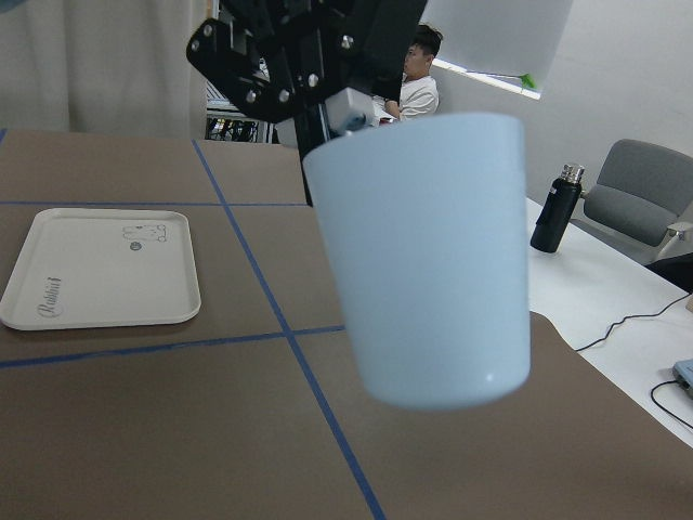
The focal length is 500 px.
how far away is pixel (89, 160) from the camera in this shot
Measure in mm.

about 1022 mm

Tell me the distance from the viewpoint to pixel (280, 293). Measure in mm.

about 722 mm

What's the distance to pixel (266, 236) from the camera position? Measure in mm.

about 869 mm

